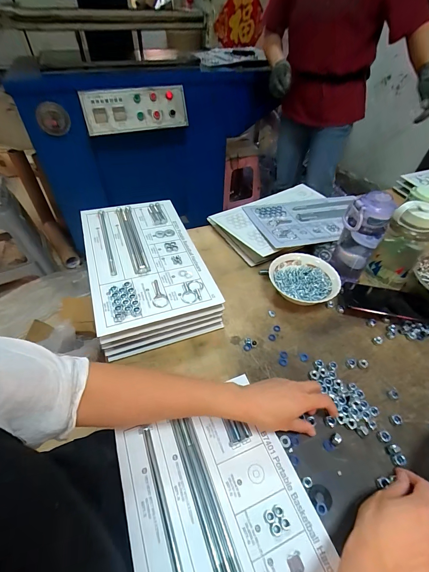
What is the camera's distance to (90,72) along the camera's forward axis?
4.038ft

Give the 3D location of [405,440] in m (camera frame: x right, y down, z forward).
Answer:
(0.294, 0.238, 0.429)

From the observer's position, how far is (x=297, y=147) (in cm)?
150.0

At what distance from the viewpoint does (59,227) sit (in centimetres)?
176.4

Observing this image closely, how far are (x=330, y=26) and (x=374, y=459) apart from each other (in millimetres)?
1380

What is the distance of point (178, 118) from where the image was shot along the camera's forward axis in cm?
134.0

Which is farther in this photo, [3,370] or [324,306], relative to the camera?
[324,306]

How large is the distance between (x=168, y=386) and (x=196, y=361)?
0.446 ft

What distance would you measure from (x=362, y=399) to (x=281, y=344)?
6.26 inches

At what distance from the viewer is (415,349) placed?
0.540 m

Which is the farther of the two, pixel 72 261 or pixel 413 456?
pixel 72 261

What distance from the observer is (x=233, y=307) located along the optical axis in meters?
0.594

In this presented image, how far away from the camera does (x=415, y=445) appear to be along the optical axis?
1.388ft

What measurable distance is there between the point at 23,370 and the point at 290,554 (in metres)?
0.374

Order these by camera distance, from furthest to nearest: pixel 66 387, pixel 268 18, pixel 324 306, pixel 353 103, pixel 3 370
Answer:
pixel 353 103 → pixel 268 18 → pixel 324 306 → pixel 66 387 → pixel 3 370

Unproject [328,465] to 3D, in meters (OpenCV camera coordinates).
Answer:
(0.165, 0.258, 0.400)

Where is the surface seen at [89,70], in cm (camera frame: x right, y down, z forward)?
(-54.3, -93.8, 121.2)

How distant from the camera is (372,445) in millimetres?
420

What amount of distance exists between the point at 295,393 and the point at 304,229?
47.6 centimetres

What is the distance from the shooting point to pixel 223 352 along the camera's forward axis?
0.525 metres

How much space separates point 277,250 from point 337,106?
3.437 feet

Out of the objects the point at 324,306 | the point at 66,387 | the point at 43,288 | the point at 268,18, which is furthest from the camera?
the point at 43,288

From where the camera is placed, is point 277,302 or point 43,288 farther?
point 43,288
